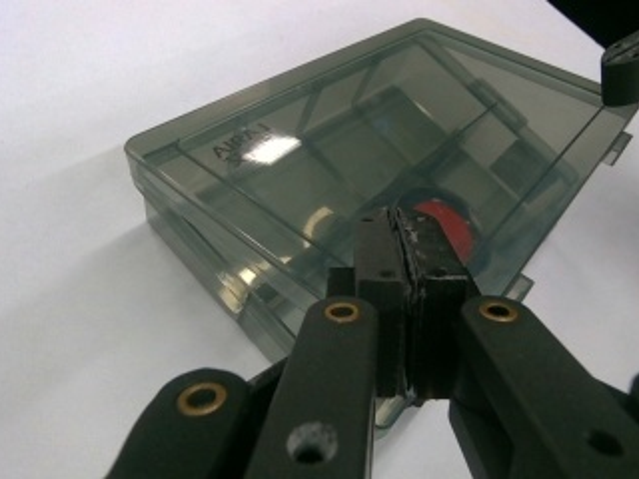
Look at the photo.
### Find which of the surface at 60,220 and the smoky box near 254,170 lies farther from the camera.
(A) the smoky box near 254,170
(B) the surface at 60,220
(A) the smoky box near 254,170

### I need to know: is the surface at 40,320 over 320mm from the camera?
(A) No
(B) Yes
(A) No

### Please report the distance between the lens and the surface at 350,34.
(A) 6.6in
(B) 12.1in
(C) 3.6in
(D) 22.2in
(B) 12.1in

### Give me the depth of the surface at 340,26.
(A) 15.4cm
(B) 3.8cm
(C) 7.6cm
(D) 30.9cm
(D) 30.9cm

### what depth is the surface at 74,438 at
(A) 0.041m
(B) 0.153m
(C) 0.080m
(B) 0.153m

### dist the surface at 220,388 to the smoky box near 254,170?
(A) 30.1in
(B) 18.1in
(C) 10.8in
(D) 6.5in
(D) 6.5in

